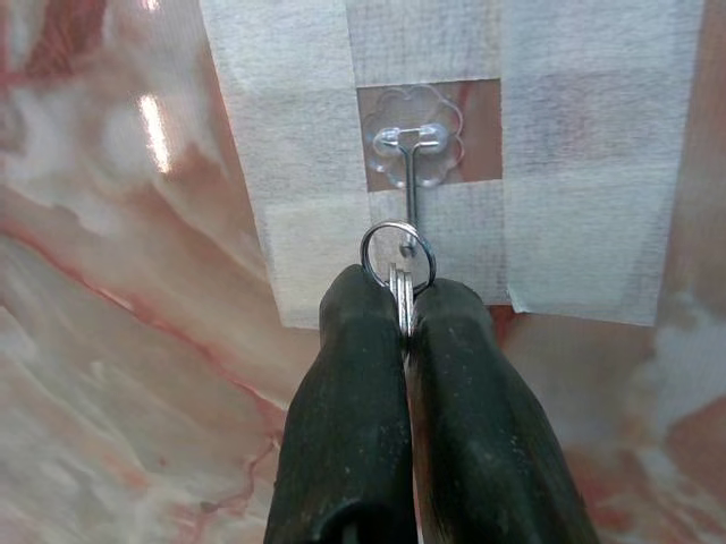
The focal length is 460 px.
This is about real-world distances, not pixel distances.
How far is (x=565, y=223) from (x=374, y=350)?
2.50 inches

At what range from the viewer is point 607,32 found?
0.088m

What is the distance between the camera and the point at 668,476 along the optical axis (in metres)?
0.142

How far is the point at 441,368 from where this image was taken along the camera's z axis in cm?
6.7

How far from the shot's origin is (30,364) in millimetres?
207

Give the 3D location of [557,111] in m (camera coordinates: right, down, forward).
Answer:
(0.041, -0.034, 0.097)

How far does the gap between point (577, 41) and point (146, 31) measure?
0.326 feet

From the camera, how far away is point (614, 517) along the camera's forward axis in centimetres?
15.7

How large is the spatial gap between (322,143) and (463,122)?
0.035m

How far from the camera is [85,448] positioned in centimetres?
23.6

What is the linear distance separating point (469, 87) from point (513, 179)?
0.023 m

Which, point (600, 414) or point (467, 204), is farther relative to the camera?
point (600, 414)

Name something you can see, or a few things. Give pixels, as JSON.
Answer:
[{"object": "clear hook", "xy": [411, 153]}, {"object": "keys", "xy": [397, 273]}]

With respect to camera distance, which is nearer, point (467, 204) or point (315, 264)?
point (467, 204)

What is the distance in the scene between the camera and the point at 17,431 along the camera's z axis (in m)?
0.246

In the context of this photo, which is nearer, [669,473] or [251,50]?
[251,50]

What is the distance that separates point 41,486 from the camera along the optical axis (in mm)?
276

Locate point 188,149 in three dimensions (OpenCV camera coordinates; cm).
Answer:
(-4.9, -3.3, 12.6)
